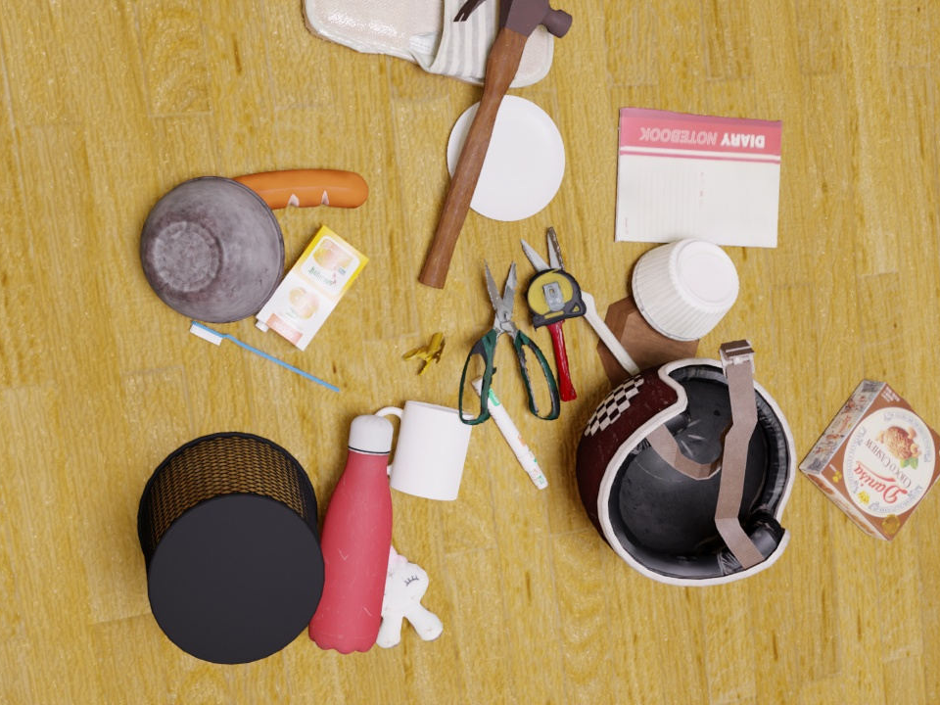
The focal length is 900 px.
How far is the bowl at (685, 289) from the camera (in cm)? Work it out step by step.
Opposite edges: (631, 289), (739, 289)
Real size across the line of sight: about 12.0 cm
Size in the image = 739 - 631 = 108 px
Distance = focal length * real size / size in the image = 900 * 12.0 / 108 = 100.0 cm
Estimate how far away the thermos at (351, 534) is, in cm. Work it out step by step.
Opposite edges: (371, 415), (340, 653)
Real size across the line of sight: about 24.6 cm
Size in the image = sqrt((371 - 340)^2 + (653 - 415)^2) = 240 px
Distance = focal length * real size / size in the image = 900 * 24.6 / 240 = 92.2 cm
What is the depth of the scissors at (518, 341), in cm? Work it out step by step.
Opposite edges: (484, 265), (553, 420)
Real size across the line of sight: about 18.6 cm
Size in the image = sqrt((553 - 484)^2 + (420 - 265)^2) = 170 px
Distance = focal length * real size / size in the image = 900 * 18.6 / 170 = 98.5 cm
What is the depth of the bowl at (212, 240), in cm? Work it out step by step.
Opposite edges: (212, 176), (212, 322)
Real size across the line of sight: about 14.0 cm
Size in the image = 322 - 176 = 146 px
Distance = focal length * real size / size in the image = 900 * 14.0 / 146 = 86.3 cm
